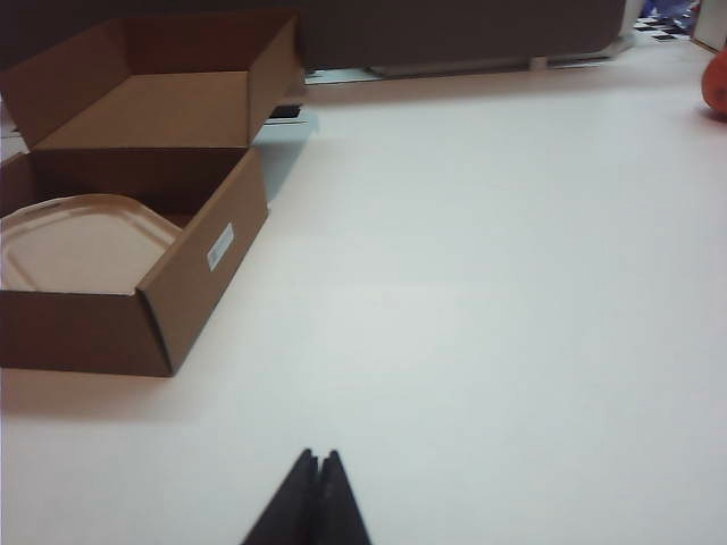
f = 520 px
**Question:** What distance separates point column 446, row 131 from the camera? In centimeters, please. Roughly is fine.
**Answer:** 57 cm.

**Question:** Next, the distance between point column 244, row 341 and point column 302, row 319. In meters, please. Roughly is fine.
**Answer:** 0.04 m.

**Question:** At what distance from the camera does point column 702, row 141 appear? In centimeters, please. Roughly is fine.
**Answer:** 51 cm.

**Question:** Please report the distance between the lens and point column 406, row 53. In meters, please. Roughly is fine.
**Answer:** 0.71 m.

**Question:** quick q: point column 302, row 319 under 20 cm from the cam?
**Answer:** No.

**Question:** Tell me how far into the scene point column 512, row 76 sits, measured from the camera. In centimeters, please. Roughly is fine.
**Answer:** 72 cm.

